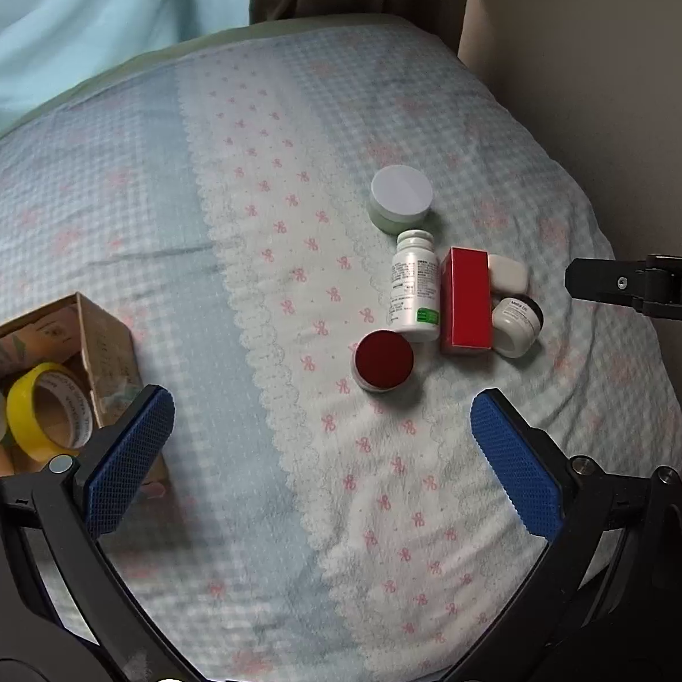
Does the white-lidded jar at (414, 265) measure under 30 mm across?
no

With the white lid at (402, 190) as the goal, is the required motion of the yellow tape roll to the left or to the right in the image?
right

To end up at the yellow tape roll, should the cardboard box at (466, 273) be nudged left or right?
left

